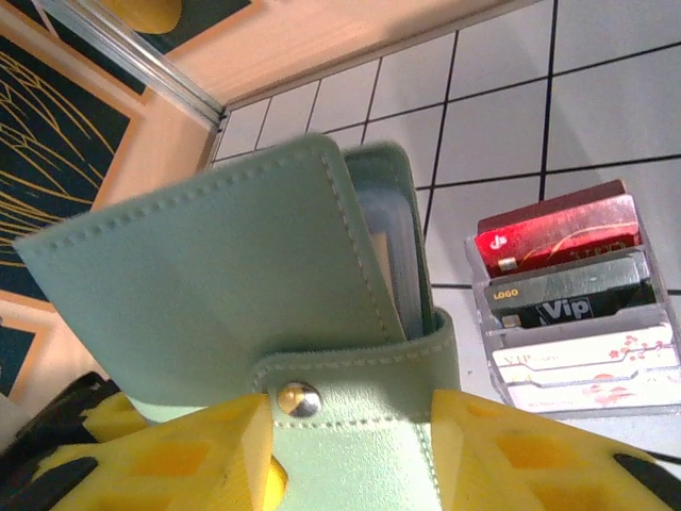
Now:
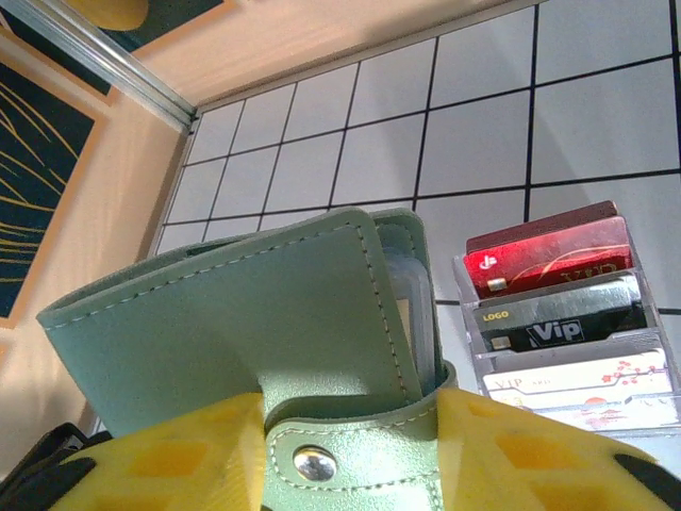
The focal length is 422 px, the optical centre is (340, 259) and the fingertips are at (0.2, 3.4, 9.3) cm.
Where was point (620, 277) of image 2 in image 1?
[629, 254]
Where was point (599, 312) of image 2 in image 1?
[608, 290]
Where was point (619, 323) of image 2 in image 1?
[628, 300]
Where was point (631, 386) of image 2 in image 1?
[639, 362]
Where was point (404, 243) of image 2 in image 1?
[387, 177]
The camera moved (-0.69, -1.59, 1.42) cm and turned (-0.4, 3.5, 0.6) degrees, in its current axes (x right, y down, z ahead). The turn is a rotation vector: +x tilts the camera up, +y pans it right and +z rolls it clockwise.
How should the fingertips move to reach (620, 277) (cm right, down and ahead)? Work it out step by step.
In image 1: (629, 254)
Lens distortion: small
Without the rotation = (629, 254) rotated by (0.4, -3.5, -0.6) degrees = (593, 249)
Disparity in y = 249 − 277 = -28 px
Pixels from centre = 249 − 259 = -10 px
Depth = (focal length × move down − pixels from centre × move ahead) ÷ disparity = (422 × (-1.59) − (-10) × 1.42) ÷ (-28) = (-670.98 − (-14.2)) ÷ (-28) = -656.78 ÷ (-28) = 23.5 cm
Right of the camera ≈ 15.8 cm
Down from the camera ≈ 1.0 cm
Offset = (right, down, depth) − fingertips = (15.8, 1.0, 23.5) − (0.2, 3.4, 9.3) = (15.6, -2.4, 14.2) cm
Between the fingers? no
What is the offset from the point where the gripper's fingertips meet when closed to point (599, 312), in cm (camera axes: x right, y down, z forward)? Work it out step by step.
In image 1: (608, 290)
Lens distortion: small
Without the rotation = (608, 290) rotated by (0.4, -3.5, -0.6) degrees = (573, 283)
Disparity in y = 283 − 312 = -29 px
Pixels from centre = 283 − 259 = 24 px
Depth = (focal length × move down − pixels from centre × move ahead) ÷ disparity = (422 × (-1.59) − 24 × 1.42) ÷ (-29) = (-670.98 − 34.08) ÷ (-29) = -705.06 ÷ (-29) = 24.3 cm
Right of the camera ≈ 15.1 cm
Down from the camera ≈ 3.1 cm
Offset = (right, down, depth) − fingertips = (15.1, 3.1, 24.3) − (0.2, 3.4, 9.3) = (14.9, -0.3, 15.0) cm
Between the fingers? no
